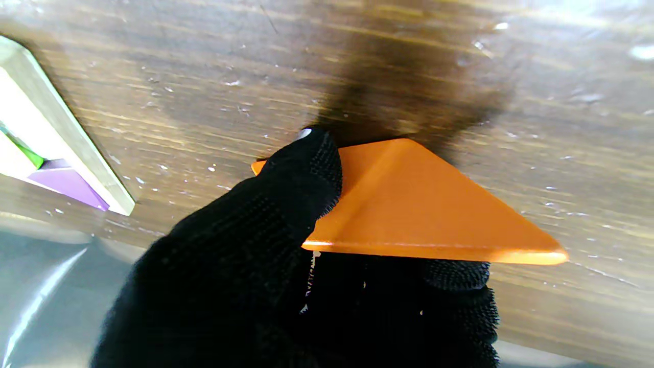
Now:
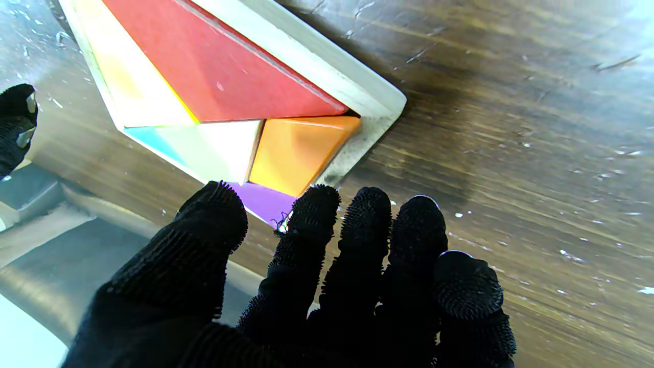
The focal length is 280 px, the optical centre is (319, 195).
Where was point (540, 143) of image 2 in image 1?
[176, 86]
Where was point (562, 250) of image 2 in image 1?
hidden
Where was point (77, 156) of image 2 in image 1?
out of view
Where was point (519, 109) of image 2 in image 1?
[125, 54]
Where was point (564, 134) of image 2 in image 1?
[179, 74]
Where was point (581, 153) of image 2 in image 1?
[208, 91]
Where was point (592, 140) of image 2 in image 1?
[199, 75]
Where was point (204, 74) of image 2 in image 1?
out of view
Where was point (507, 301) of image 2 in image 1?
hidden
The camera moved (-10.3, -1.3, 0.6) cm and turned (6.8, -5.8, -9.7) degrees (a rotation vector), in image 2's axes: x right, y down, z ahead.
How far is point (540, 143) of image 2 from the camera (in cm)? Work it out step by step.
Same point in image 1: (176, 86)
Lens distortion: small
With the camera's turn undone = (176, 86) rotated by (-6.8, 5.8, 9.7) degrees = (231, 108)
Parallax in x = 231 - 540 = -309 px
Pixels from centre = 231 - 319 = -88 px
Depth = (focal length * move right - pixels from centre * move ahead) / parallax = (280 * (-10.3) - (-88) * 0.6) / (-309) = (-2884 - (-52.8)) / (-309) = -2831.2 / (-309) = 9.2 cm
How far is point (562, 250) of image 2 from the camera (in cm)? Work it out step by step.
Same point in image 1: hidden, so can't triangulate
Depth by eye ~ 12.2 cm
